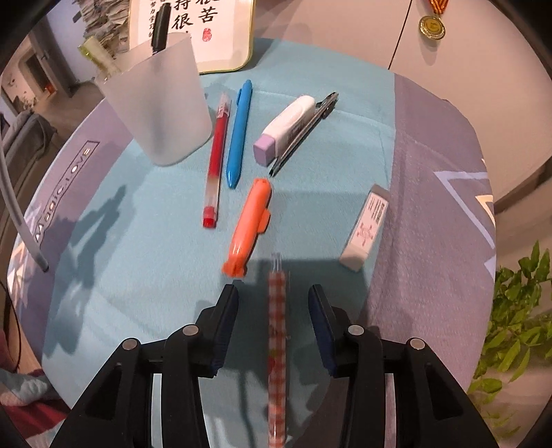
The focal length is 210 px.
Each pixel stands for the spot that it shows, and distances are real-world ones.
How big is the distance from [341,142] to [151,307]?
19.6 cm

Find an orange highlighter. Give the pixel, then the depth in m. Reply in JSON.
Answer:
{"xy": [249, 227], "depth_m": 0.130}

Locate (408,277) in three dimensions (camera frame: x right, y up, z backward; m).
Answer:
(0.096, -0.030, -0.127)

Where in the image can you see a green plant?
(518, 327)

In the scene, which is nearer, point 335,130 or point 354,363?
point 354,363

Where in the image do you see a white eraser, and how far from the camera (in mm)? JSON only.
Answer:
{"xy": [365, 231], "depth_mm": 129}

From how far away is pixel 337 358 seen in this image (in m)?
0.07

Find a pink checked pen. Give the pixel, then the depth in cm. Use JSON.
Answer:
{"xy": [277, 344], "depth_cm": 11.0}

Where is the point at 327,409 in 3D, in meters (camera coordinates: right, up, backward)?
(0.034, -0.111, -0.098)

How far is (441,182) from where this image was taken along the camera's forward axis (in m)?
0.15

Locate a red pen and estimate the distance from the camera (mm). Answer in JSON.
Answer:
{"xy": [216, 161], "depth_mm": 153}

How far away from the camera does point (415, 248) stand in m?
0.13

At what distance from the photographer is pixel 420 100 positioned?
202 millimetres

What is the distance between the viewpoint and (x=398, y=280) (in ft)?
0.42

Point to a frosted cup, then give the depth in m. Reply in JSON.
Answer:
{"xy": [159, 110], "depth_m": 0.109}

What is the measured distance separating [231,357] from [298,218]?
10.0cm

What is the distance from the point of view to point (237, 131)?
16.0cm

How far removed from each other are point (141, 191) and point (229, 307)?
12.7 cm

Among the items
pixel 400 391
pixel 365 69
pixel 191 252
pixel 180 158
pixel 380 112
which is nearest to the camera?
pixel 400 391

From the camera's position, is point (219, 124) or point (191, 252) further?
point (219, 124)

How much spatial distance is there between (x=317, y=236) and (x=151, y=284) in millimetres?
118

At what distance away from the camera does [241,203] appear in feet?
0.48

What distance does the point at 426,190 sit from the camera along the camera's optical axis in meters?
0.15
